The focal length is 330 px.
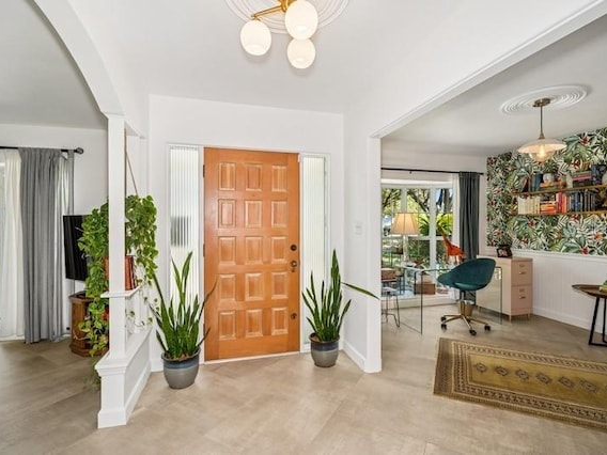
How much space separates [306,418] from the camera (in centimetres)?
227

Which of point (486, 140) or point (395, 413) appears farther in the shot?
point (486, 140)

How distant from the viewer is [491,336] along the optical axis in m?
3.93

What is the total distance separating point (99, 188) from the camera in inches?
160

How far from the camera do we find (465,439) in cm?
203

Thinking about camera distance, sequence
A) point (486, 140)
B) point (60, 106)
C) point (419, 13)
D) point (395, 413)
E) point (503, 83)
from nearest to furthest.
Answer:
point (419, 13)
point (395, 413)
point (503, 83)
point (60, 106)
point (486, 140)

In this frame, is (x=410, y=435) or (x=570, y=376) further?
(x=570, y=376)

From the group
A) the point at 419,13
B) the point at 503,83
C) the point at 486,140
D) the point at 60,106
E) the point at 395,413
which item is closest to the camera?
the point at 419,13

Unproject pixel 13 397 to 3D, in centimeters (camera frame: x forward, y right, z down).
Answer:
(256, -224, 132)

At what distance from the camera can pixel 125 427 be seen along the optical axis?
2.16 meters

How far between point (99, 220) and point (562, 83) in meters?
3.88

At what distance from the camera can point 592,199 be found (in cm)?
408

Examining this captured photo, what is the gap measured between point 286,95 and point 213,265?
5.66 ft

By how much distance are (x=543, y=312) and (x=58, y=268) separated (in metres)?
6.39

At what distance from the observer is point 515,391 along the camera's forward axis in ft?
8.56

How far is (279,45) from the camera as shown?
2.19m

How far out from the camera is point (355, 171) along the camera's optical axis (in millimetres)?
3204

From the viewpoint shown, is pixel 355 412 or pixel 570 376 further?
pixel 570 376

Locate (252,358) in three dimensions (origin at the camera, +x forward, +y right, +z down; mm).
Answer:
(3257, -500, 1291)

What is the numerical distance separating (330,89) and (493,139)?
2.85 meters

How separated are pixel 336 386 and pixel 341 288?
3.29ft

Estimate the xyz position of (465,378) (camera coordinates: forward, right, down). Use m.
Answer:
(2.84, 1.40, 1.31)

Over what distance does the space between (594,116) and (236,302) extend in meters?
4.30
